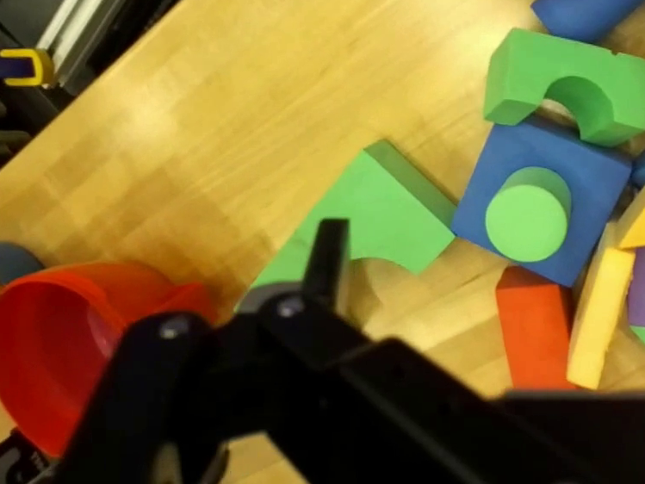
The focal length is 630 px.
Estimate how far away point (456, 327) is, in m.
0.42
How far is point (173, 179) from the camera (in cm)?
46.0
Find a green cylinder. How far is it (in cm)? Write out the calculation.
Position in the image: (527, 218)
Edges: (527, 168), (527, 262)
Size in pixels = 262 - 168 = 94 px
True size ≈ 4.8 cm
Distance from the camera = focal length · true size / size in pixels = 630 · 4.8 / 94 = 32.2 cm
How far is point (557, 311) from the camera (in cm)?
35.7
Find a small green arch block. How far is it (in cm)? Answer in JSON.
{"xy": [517, 71], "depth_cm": 30.3}
